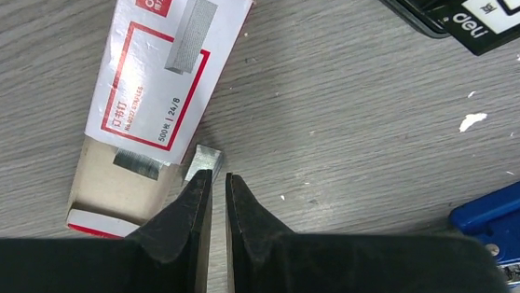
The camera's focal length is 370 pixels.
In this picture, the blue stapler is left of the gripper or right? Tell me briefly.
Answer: My answer: right.
